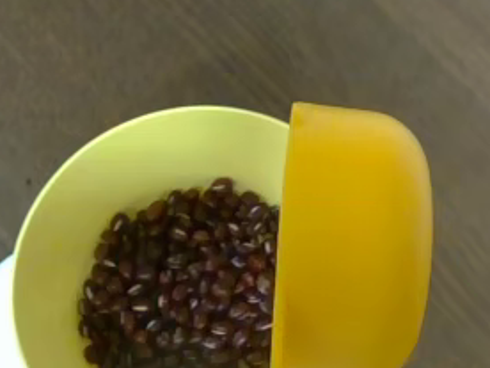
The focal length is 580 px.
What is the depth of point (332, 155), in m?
0.10
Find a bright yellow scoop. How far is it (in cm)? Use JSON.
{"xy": [354, 232], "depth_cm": 9.8}
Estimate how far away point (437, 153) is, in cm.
30.5
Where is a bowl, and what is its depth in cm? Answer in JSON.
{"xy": [185, 144], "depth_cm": 21.0}
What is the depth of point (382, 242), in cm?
9.8
